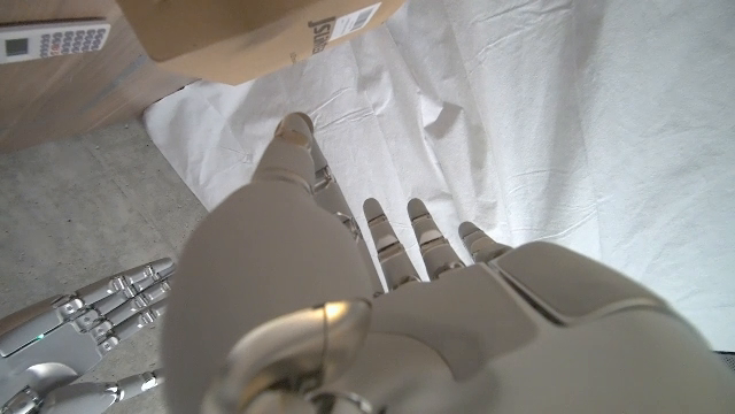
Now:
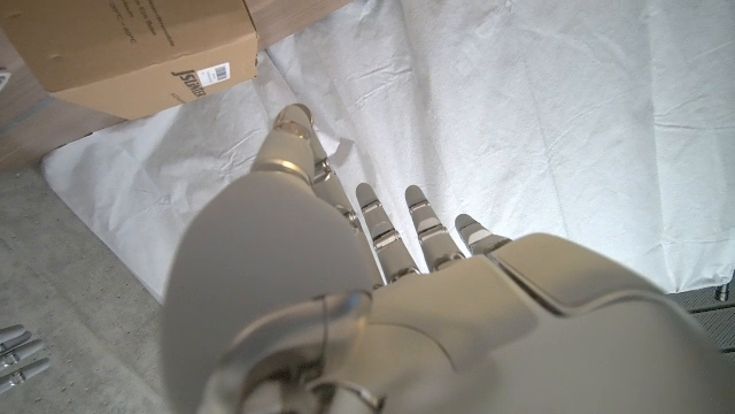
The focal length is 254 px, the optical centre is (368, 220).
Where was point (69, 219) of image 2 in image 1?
[167, 170]
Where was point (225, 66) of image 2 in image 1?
[373, 8]
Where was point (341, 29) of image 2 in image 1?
out of view
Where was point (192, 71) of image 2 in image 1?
[332, 19]
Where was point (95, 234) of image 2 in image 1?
[188, 186]
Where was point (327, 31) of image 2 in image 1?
out of view
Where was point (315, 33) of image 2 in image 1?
out of view
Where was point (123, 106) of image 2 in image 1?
[233, 72]
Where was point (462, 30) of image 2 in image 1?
out of view
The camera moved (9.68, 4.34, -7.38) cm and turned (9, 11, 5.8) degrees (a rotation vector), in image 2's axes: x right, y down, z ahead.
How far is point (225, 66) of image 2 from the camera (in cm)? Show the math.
In image 1: (373, 8)
Lens distortion: small, but non-square pixels can throw off triangulation
Estimated depth ~ 23.8 cm
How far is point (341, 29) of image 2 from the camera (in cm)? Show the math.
In image 1: out of view, so can't triangulate
Estimated depth ~ 52.5 cm
